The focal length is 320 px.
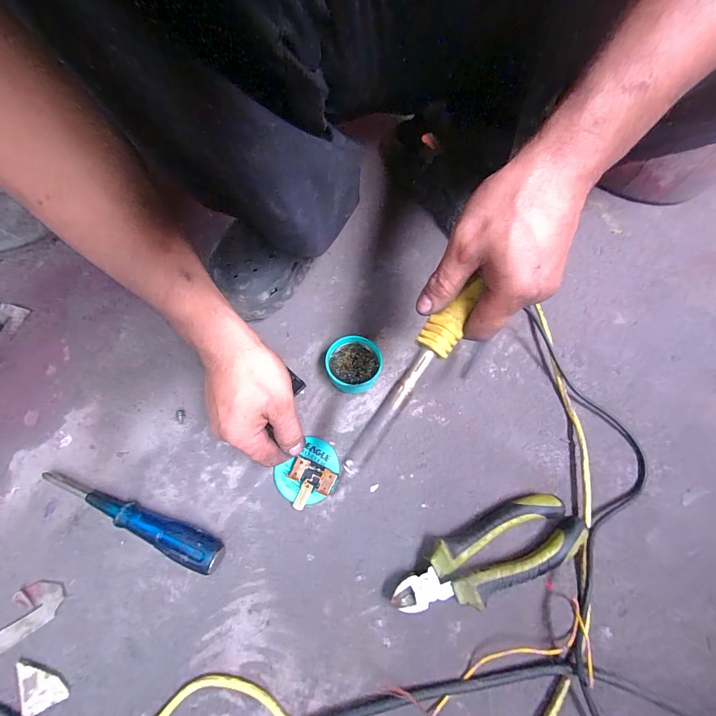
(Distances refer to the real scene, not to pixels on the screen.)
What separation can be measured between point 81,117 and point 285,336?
0.801 ft

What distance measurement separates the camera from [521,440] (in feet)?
1.111

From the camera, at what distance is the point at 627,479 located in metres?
0.321

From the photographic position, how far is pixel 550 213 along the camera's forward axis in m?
0.184

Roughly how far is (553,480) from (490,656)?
0.162 metres

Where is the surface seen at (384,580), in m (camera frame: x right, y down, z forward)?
(0.024, 0.201, 0.288)

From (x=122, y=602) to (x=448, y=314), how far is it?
37.0cm

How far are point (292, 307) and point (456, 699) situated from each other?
0.406 meters

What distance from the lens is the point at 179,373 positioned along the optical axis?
36.6cm

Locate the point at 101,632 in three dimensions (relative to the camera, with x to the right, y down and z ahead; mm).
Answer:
(-217, 233, 269)

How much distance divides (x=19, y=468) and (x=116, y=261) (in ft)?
0.879

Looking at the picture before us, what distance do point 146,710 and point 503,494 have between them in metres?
0.347

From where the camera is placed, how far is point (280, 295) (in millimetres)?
385

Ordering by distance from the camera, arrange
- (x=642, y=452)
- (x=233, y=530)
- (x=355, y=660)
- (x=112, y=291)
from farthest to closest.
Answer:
1. (x=112, y=291)
2. (x=642, y=452)
3. (x=233, y=530)
4. (x=355, y=660)

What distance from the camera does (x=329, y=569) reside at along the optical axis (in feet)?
0.951

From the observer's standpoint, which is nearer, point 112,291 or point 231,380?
point 231,380

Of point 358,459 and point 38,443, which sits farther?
point 38,443

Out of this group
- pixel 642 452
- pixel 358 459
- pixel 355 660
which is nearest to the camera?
pixel 358 459

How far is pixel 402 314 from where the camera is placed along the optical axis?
1.316 ft

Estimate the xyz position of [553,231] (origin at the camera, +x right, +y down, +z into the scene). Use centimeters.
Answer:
(11.6, -7.5, 18.8)

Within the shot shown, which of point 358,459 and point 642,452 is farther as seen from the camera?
point 642,452

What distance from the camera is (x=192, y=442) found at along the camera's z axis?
1.102ft

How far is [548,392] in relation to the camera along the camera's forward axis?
362 millimetres
